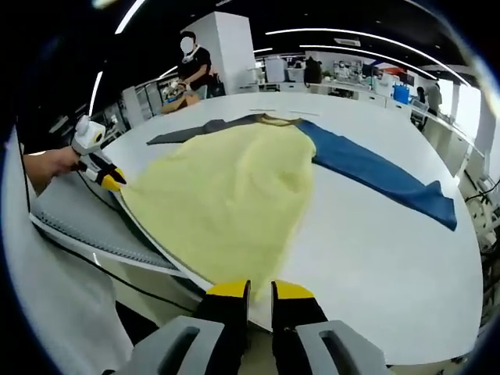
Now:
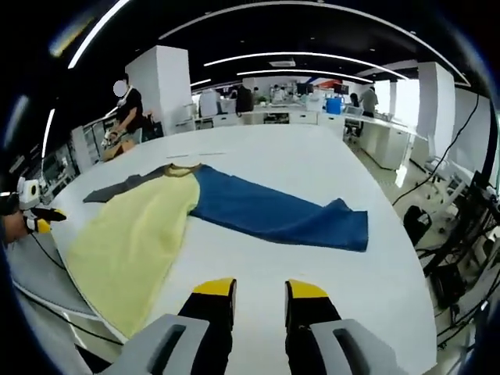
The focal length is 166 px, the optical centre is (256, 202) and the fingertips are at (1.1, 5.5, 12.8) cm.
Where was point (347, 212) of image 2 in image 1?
[440, 195]
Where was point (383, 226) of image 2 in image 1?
[463, 217]
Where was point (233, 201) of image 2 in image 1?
[352, 158]
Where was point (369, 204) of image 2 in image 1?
[451, 194]
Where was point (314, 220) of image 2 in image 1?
[422, 194]
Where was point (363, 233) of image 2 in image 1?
[453, 216]
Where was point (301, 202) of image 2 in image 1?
[408, 176]
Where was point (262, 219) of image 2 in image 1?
[383, 180]
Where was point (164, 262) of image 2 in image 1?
[296, 203]
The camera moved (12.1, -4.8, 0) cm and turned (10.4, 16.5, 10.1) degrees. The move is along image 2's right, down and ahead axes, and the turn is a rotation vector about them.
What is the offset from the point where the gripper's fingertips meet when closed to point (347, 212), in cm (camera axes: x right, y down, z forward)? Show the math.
Match in image 1: (440, 195)
Lens distortion: too large to triangulate
Depth ≈ 24.9 cm
Right of the camera ≈ 15.3 cm
Down from the camera ≈ 1.7 cm
Offset = (right, down, depth) - fingertips = (15.3, 1.7, 24.9) - (1.1, 5.5, 12.8) = (14.2, -3.8, 12.1) cm
Would closing now pinch that exact spot? no
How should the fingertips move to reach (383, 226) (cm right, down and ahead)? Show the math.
Match in image 1: (463, 217)
Lens distortion: too large to triangulate
Depth ≈ 21.6 cm
Right of the camera ≈ 21.4 cm
Down from the camera ≈ 4.0 cm
Offset = (right, down, depth) - fingertips = (21.4, 4.0, 21.6) - (1.1, 5.5, 12.8) = (20.3, -1.5, 8.8) cm
Would closing now pinch that exact spot? no
